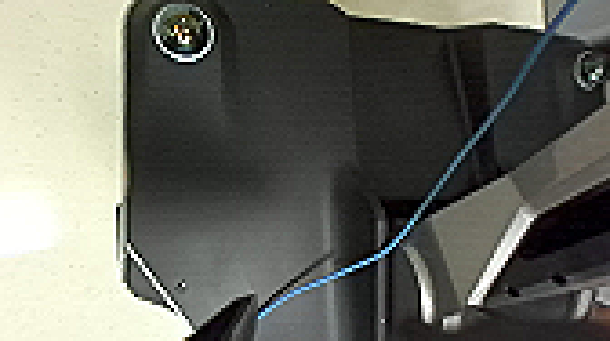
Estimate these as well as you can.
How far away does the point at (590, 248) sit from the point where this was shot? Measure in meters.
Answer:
0.225 meters
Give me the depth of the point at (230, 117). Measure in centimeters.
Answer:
32.2 centimeters
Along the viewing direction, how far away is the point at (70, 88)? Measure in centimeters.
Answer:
53.4 centimeters
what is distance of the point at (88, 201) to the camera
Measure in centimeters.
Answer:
54.2 centimeters
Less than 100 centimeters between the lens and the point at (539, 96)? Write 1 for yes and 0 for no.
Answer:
1
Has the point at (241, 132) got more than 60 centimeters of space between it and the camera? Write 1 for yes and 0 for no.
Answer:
0
